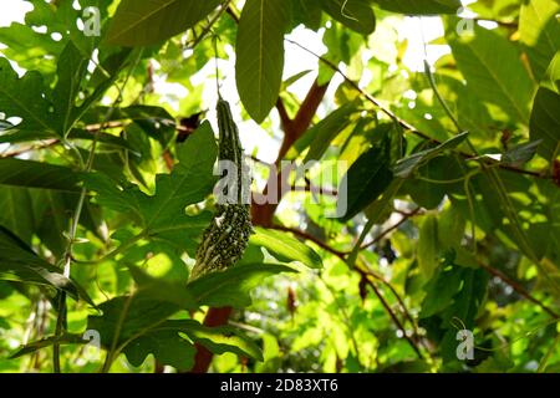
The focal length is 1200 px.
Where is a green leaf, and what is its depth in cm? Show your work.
Pixel: (182, 345)
Endpoints: (126, 346), (252, 341)
Apparent size = √((252 − 126)² + (346 − 341)²) = 126 px
Real size ≈ 11.2 cm
Distance from the camera = focal length × real size ÷ apparent size = 1200 × 11.2 ÷ 126 = 106.7 cm
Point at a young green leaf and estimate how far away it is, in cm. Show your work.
Pixel: (366, 180)
Endpoints: (344, 220), (383, 149)
Apparent size = √((383 − 344)² + (220 − 149)²) = 81 px
Real size ≈ 9.3 cm
Distance from the camera = focal length × real size ÷ apparent size = 1200 × 9.3 ÷ 81 = 137.8 cm
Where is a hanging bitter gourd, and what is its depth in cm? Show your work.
Pixel: (228, 207)
Endpoints: (220, 269), (228, 103)
Apparent size = √((228 − 220)² + (269 − 103)²) = 166 px
Real size ≈ 14.4 cm
Distance from the camera = focal length × real size ÷ apparent size = 1200 × 14.4 ÷ 166 = 104.1 cm
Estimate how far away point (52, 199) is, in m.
1.530
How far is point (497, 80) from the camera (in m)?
1.408
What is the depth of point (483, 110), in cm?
151.6
